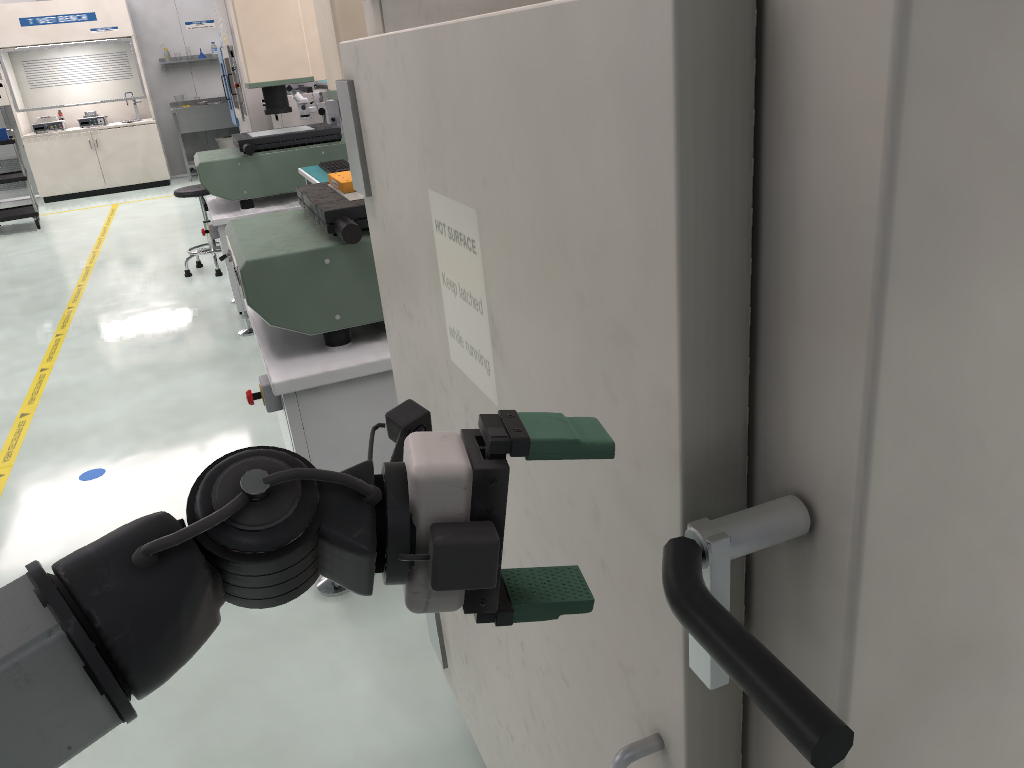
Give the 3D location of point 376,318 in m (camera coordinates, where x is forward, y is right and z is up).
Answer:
(2.016, -0.337, 0.163)

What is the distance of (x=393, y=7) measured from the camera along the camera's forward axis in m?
1.05

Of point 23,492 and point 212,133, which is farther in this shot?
point 212,133

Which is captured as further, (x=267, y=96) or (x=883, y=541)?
(x=267, y=96)

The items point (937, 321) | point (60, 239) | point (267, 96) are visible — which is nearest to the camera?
point (937, 321)

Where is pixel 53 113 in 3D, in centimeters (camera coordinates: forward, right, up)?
(1019.3, -576.5, 340.1)

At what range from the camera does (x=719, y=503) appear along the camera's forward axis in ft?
1.67

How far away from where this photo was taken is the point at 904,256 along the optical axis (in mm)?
377

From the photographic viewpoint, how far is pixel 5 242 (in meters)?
7.60

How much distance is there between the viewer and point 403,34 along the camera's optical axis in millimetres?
836

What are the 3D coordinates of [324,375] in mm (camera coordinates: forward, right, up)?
(1901, -440, 20)

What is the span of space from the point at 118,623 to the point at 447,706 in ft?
4.84

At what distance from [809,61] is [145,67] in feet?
38.81

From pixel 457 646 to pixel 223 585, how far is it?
1.00 m

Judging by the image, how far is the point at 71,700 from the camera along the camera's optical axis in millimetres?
368

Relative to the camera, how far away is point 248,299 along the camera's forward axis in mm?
1889

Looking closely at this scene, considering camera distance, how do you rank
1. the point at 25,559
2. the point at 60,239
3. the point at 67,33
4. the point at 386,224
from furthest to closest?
the point at 67,33 > the point at 60,239 > the point at 25,559 > the point at 386,224

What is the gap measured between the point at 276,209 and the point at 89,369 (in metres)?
1.21

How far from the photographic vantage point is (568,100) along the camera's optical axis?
517mm

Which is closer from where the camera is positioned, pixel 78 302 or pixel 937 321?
pixel 937 321

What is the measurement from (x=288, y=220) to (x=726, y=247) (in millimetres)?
2009

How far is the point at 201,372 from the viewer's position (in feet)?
12.46

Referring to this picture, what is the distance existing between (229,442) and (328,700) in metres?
1.51
